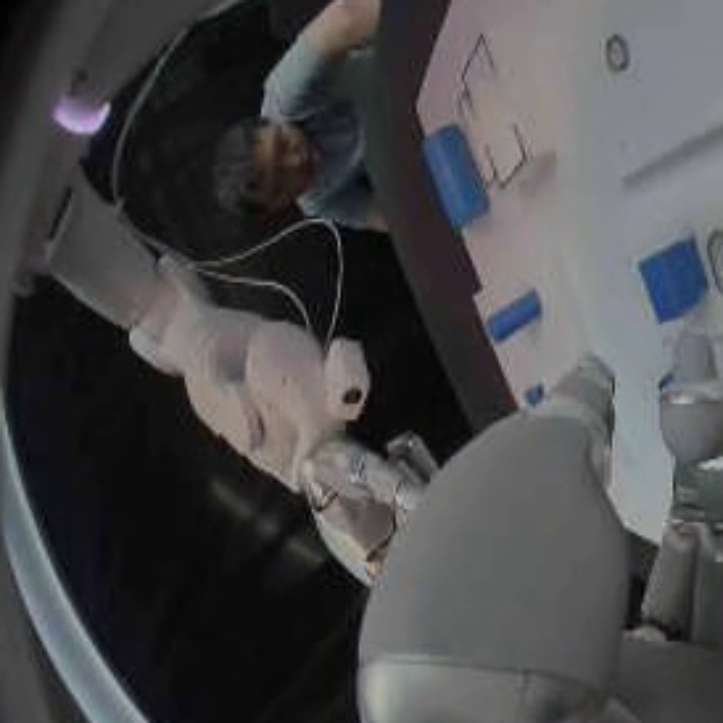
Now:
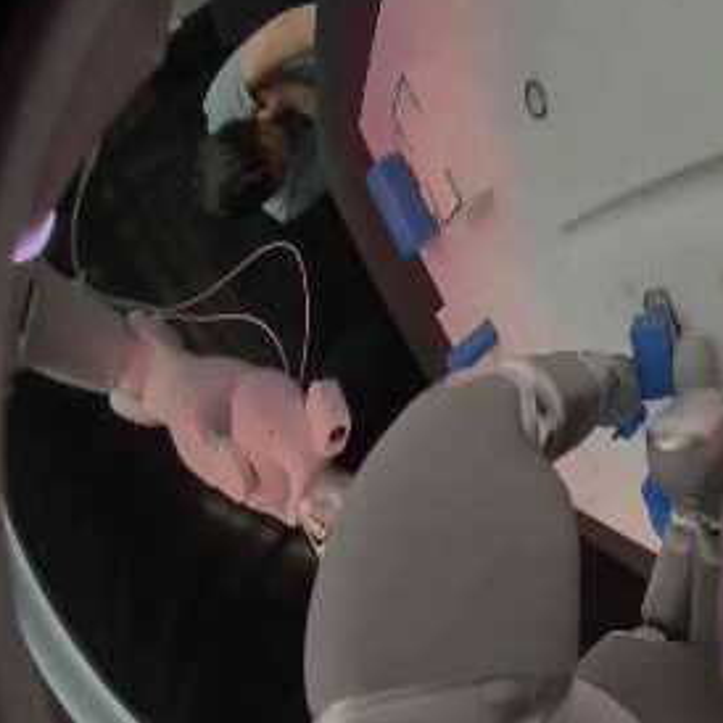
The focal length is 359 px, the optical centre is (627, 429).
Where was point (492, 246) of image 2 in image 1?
[546, 212]
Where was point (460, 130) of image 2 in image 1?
[531, 90]
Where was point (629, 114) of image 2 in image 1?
[709, 61]
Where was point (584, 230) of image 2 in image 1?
[649, 182]
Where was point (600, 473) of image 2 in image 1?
[629, 468]
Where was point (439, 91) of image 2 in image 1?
[515, 50]
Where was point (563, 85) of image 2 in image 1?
[647, 38]
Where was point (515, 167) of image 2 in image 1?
[585, 123]
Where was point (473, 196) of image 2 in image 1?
[535, 157]
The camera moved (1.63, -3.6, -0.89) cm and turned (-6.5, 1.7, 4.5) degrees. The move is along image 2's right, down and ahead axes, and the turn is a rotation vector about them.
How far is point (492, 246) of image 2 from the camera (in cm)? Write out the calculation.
Same point in image 1: (546, 212)
Lens distortion: too large to triangulate
Estimated depth ≈ 19.4 cm
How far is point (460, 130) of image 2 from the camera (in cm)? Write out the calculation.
Same point in image 1: (531, 90)
Lens distortion: too large to triangulate
Estimated depth ≈ 14.2 cm
